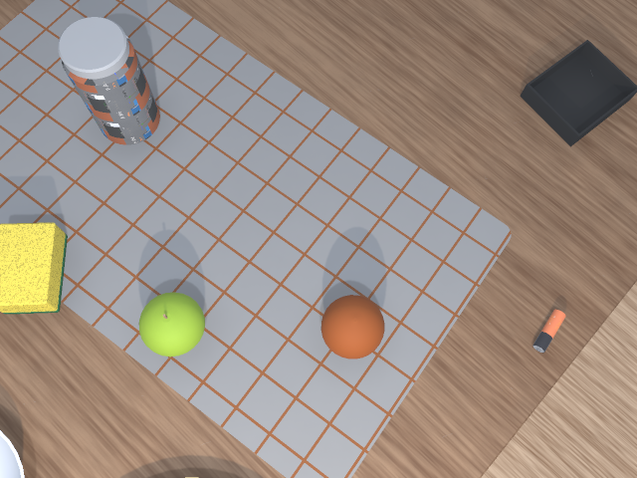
The straight-line distance between the ball at (352, 327) and the sponge at (28, 268) is 0.342 meters.
The distance between the lens and the ball at (352, 327) is 0.626 meters.
The distance of the battery at (549, 331) from the surface at (502, 24) is about 0.420 meters.
Of the battery at (549, 331) and the tray at (578, 93), the one sitting further away is the tray.
